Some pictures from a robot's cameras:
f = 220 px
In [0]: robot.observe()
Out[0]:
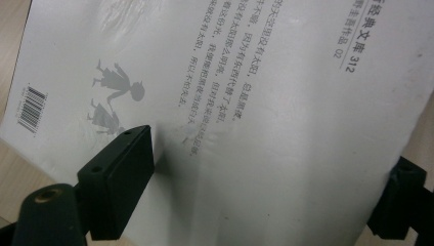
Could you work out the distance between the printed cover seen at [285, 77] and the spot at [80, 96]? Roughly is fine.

Straight line: 105 millimeters.

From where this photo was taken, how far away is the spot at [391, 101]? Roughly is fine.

It's 61 millimeters away.

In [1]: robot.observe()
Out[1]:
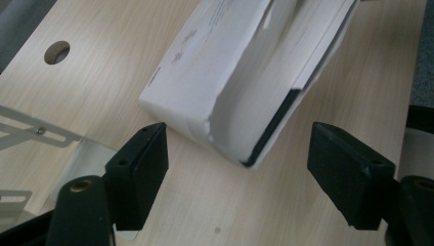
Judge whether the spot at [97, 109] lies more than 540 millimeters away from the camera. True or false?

false

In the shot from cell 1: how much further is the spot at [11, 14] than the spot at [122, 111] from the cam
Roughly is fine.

Looks like 699 millimeters.

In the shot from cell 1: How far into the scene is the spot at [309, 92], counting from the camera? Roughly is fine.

The depth is 273 millimeters.

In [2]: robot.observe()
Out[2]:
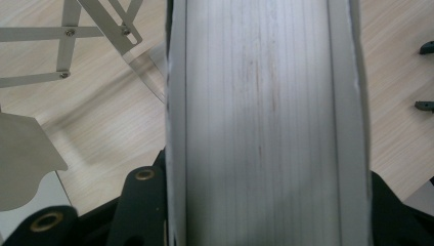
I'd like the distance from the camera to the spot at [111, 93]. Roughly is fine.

292 millimeters.

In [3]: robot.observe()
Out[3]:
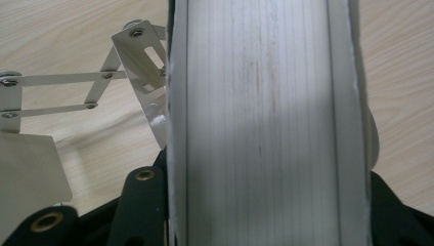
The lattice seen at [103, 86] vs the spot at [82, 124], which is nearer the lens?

Looks like the lattice seen at [103, 86].

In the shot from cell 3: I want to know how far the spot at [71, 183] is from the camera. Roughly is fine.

Roughly 265 millimeters from the viewpoint.

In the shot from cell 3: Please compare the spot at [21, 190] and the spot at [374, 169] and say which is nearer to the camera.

That would be the spot at [21, 190].

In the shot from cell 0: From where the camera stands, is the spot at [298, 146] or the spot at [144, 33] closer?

Going with the spot at [298, 146].

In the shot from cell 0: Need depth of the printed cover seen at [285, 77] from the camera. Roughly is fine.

Its depth is about 81 millimeters.

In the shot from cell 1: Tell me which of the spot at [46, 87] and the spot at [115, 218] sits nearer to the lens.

It looks like the spot at [115, 218] is nearer.

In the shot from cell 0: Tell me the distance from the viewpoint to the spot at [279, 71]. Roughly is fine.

It's about 77 millimeters away.

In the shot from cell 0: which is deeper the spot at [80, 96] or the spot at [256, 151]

The spot at [80, 96] sits farther back.

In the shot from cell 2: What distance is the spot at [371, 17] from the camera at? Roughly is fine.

Around 326 millimeters.

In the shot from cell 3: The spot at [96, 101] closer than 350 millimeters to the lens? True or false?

true

